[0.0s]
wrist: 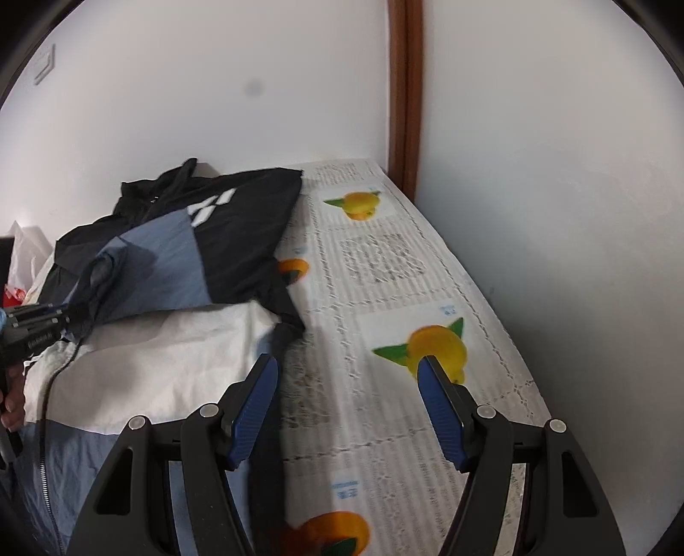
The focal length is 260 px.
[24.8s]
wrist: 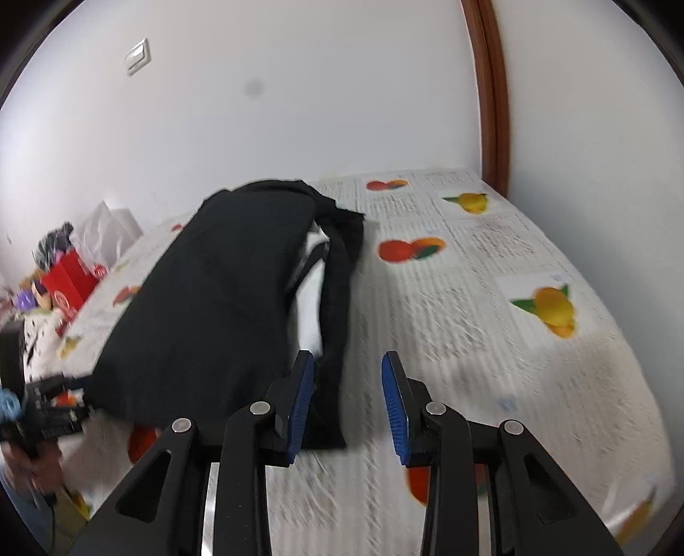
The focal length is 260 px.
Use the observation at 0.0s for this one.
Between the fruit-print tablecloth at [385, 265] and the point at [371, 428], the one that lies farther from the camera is the fruit-print tablecloth at [385, 265].
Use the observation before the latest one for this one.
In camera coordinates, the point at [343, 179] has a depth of 41.7 cm.
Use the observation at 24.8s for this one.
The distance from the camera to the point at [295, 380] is 9.1 cm.
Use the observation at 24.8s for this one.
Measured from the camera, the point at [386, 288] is 26.4 cm away.
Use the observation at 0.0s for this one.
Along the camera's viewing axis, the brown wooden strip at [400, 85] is 37.3 cm out.
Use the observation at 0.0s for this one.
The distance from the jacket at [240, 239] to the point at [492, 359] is 26.7 cm.
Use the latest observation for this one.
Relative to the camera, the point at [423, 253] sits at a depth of 30.0 cm.
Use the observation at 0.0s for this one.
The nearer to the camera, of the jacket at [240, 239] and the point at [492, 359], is the point at [492, 359].
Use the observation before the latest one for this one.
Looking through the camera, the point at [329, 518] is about 12.1 cm away.
